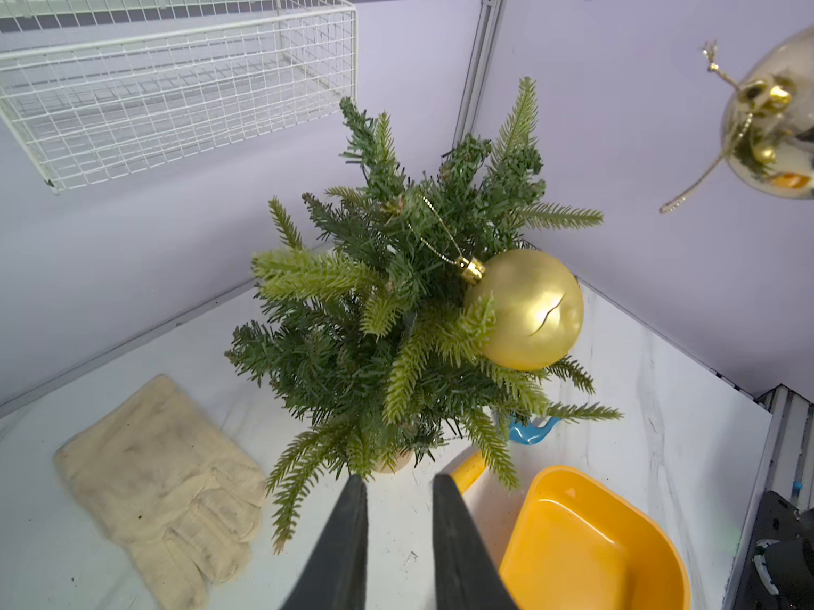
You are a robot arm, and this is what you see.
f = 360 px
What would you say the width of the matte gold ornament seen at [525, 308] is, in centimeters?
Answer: 4.3 cm
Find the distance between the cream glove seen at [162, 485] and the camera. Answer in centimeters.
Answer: 40.4 cm
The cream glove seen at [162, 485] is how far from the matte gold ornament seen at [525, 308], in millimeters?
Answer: 454 mm
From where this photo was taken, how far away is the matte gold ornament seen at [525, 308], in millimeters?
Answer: 161 mm
